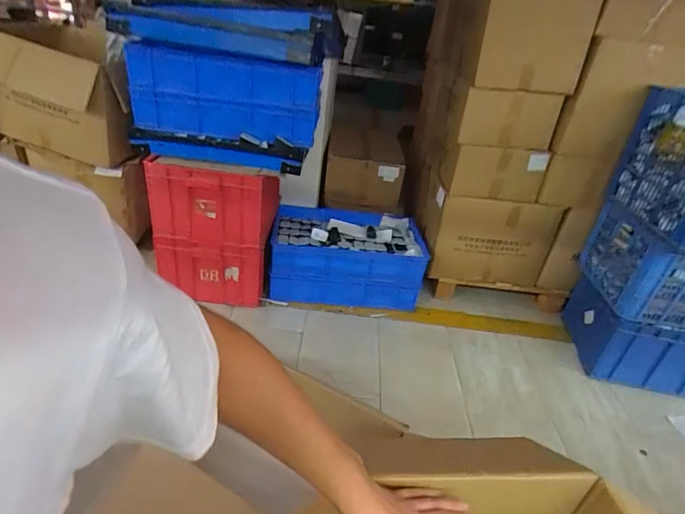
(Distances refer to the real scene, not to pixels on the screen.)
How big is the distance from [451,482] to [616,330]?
3.890 ft

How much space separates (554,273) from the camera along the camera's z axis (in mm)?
1741

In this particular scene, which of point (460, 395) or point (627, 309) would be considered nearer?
point (627, 309)

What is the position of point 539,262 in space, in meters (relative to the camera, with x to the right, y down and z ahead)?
(0.788, 0.020, 1.721)

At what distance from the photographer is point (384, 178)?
80.57 inches

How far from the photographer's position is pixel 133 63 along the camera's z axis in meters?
1.359

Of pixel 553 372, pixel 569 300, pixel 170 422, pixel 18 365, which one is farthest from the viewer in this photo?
pixel 569 300

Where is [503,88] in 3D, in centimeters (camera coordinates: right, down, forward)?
(51.8, -54.3, 138.1)

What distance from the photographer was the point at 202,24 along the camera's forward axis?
125.5 cm

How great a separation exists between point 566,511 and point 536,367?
1.082m

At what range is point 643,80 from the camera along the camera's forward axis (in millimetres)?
1258

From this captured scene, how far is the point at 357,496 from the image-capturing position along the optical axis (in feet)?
1.447

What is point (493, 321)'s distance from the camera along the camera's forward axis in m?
1.820

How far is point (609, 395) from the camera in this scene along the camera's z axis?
1.514 meters

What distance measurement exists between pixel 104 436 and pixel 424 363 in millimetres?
1493

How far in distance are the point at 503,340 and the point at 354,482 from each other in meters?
1.398

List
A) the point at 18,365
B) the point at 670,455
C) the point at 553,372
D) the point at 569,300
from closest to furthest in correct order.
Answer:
the point at 18,365 < the point at 670,455 < the point at 553,372 < the point at 569,300

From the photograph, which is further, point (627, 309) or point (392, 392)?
point (392, 392)

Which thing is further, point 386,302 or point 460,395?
point 386,302

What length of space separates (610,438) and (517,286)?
64.8 cm

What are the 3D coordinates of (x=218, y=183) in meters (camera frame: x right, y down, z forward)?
(-0.426, -0.252, 1.473)

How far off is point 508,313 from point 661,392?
0.592 metres

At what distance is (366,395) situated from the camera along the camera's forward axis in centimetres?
145.8
